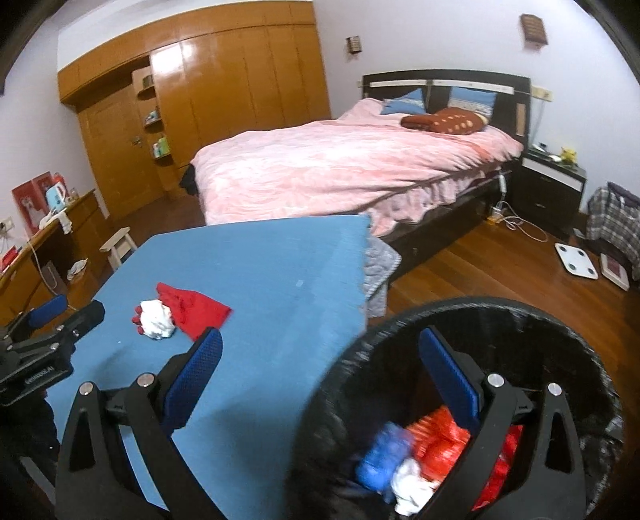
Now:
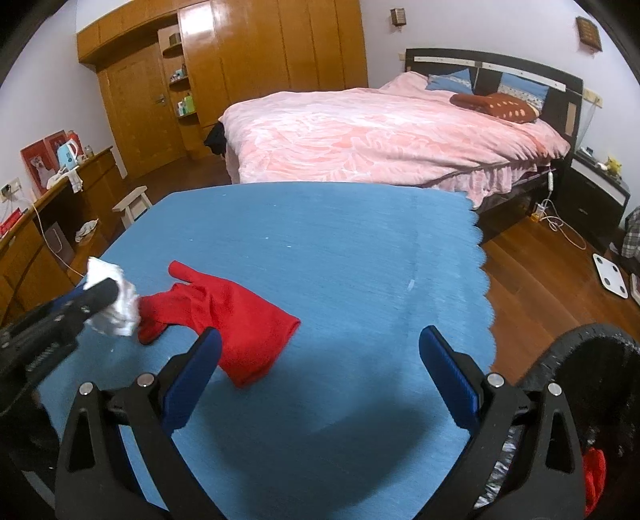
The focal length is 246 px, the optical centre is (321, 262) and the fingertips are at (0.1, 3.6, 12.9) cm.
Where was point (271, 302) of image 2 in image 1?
[218, 301]
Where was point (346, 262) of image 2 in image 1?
[264, 273]
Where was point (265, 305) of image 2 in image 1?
[214, 303]
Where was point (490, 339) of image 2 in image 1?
[357, 314]
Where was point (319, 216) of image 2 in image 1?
[253, 246]
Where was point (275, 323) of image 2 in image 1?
[217, 313]
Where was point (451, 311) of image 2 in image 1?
[325, 296]
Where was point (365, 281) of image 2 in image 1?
[273, 283]
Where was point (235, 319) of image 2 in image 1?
[196, 315]
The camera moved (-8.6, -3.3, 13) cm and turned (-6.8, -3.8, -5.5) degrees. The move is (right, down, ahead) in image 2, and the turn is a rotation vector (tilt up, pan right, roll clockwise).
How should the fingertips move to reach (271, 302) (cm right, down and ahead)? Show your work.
Match in image 1: (218, 301)
Lens distortion: too large to triangulate
Estimated depth ~ 21.5 cm
Right of the camera = (x - centre x) * depth / focal length = (271 - 321) * 21.5 / 246 = -4.4 cm
Down from the camera = (y - centre y) * depth / focal length = (302 - 262) * 21.5 / 246 = 3.5 cm
Offset = (right, down, depth) - fingertips = (-4.4, 3.5, 21.5) - (0.1, 3.6, 12.9) = (-4.5, -0.1, 8.6) cm
Would the fingertips close on that exact spot? no
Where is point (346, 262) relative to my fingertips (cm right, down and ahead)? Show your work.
Match in image 1: (264, 273)
Lens distortion: small
Without the rotation = (264, 273) rotated by (6.8, 3.8, 5.5) degrees = (281, 239)
Shift in x = 281 - 346 = -65 px
Pixels from centre = 281 - 321 = -40 px
Depth = (focal length * move right - pixels from centre * move ahead) / shift = (246 * (-8.6) - (-40) * 13) / (-65) = (-2115.6 - (-520)) / (-65) = -1595.6 / (-65) = 24.5 cm
Right of the camera = (x - centre x) * depth / focal length = (346 - 321) * 24.5 / 246 = 2.5 cm
Down from the camera = (y - centre y) * depth / focal length = (262 - 262) * 24.5 / 246 = 0.0 cm
Offset = (right, down, depth) - fingertips = (2.5, 0.0, 24.5) - (0.1, 3.6, 12.9) = (2.4, -3.6, 11.6) cm
Would the fingertips close on that exact spot? no
